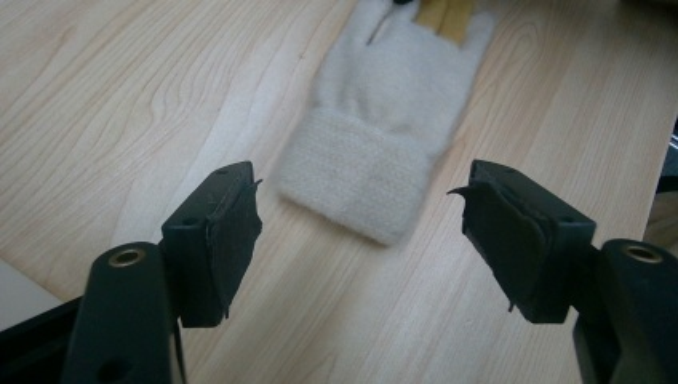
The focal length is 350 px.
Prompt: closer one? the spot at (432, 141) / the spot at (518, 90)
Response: The spot at (432, 141).

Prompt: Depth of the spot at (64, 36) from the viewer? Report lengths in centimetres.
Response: 20.3 cm.

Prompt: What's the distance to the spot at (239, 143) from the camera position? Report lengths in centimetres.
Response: 19.4 cm.

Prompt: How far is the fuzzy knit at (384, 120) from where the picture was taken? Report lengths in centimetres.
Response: 18.3 cm.

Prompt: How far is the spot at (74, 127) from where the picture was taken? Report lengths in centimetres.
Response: 18.5 cm.

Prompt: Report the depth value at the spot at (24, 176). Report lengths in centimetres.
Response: 17.3 cm.

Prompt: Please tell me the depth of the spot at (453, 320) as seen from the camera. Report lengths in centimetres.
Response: 17.7 cm.

